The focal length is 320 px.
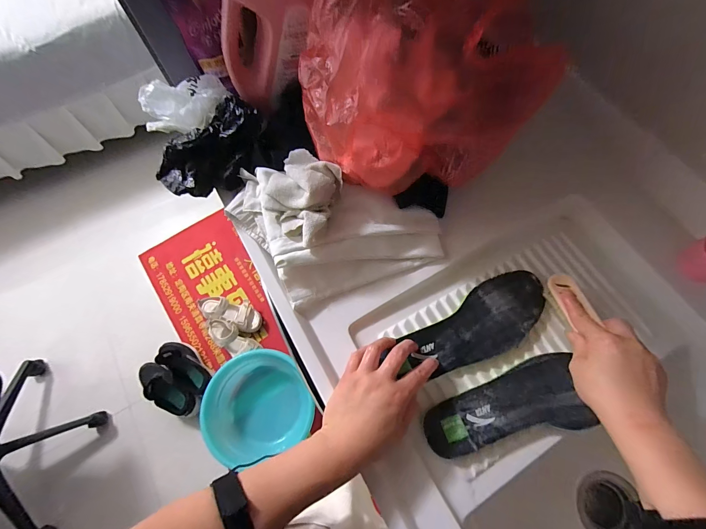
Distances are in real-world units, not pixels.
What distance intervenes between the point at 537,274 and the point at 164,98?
598mm

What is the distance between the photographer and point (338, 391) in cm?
37.0

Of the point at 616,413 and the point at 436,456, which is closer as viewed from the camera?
the point at 616,413

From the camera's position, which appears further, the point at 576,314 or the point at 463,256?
the point at 463,256

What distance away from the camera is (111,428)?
3.815ft

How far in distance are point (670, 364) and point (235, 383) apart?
3.821 ft

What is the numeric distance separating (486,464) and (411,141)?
0.388 metres

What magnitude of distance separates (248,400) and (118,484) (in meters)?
0.538

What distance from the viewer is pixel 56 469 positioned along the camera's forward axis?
42.79 inches

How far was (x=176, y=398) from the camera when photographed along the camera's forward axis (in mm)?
1177

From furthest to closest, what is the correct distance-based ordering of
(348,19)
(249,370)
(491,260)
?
1. (249,370)
2. (491,260)
3. (348,19)

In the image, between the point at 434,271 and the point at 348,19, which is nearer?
the point at 348,19

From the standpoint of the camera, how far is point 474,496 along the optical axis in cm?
36.9

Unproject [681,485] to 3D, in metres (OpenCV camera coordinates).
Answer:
(0.260, 0.175, 0.256)

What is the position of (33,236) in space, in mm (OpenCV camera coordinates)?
(-1601, -142, 1619)

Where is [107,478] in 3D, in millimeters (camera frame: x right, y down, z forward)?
(-870, 758, 1145)

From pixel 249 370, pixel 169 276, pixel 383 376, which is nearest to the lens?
pixel 383 376

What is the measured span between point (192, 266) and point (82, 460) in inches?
30.54

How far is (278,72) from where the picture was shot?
1.497 ft

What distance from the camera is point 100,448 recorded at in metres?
1.139

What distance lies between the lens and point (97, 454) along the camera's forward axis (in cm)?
113.0

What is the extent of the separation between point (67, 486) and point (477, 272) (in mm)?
1486

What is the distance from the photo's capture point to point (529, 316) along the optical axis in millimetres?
441
